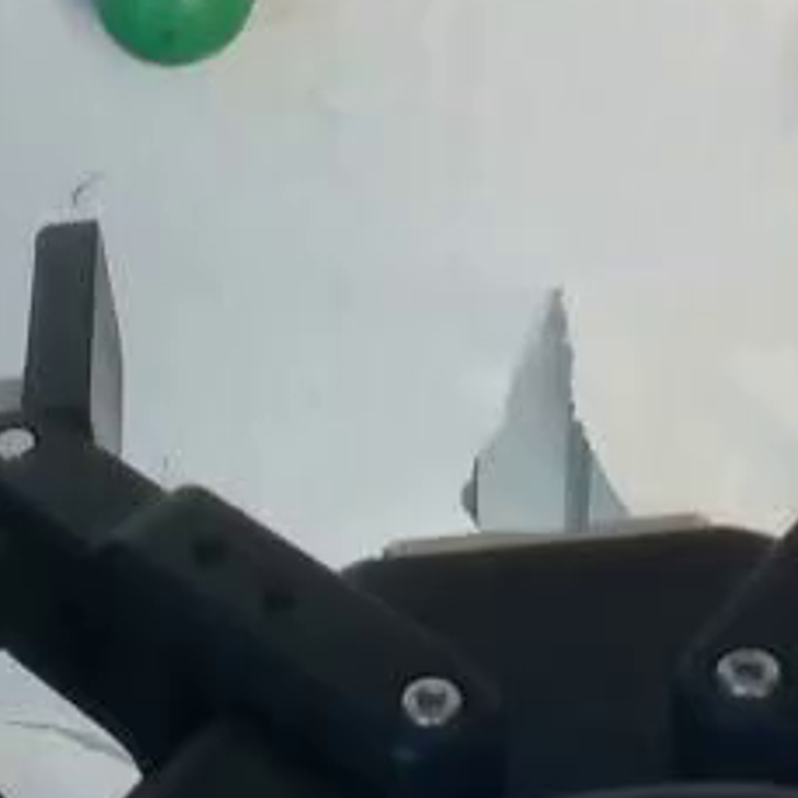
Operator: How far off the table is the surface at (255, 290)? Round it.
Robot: 0 centimetres
